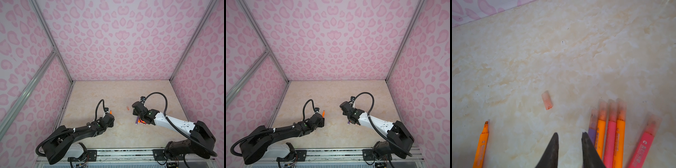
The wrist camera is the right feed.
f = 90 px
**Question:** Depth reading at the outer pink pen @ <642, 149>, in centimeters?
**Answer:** 15 cm.

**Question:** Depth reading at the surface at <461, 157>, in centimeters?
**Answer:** 24 cm.

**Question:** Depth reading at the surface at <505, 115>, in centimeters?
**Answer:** 25 cm.

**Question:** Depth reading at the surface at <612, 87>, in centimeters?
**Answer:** 21 cm.

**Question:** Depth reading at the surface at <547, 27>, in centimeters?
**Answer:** 31 cm.

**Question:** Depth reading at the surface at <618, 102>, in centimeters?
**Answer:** 19 cm.

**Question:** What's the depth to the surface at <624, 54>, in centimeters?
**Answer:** 22 cm.

